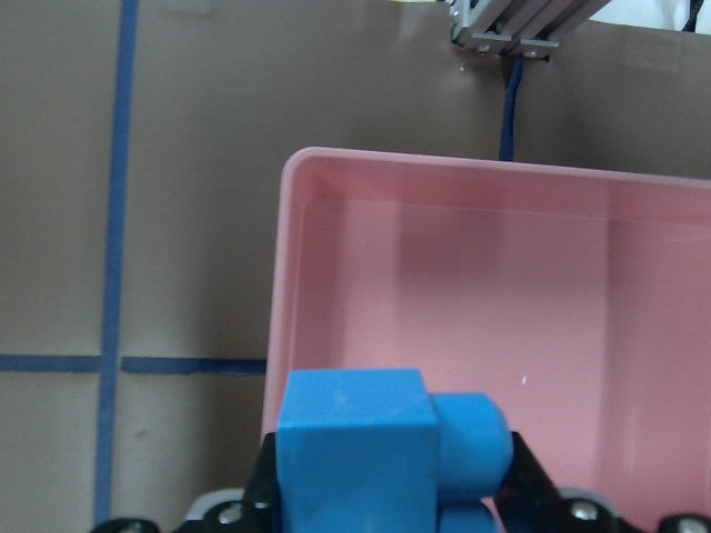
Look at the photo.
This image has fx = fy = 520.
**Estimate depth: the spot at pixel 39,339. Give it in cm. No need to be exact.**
32 cm.

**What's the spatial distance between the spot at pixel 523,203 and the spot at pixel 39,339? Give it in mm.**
It comes to 313 mm.

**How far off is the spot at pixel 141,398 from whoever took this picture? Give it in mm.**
The camera is 327 mm from the spot at pixel 141,398.

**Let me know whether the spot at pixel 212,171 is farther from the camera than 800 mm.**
Nope.

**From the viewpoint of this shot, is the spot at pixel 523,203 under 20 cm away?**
Nope.

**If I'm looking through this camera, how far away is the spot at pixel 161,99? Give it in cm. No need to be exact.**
That's 32 cm.

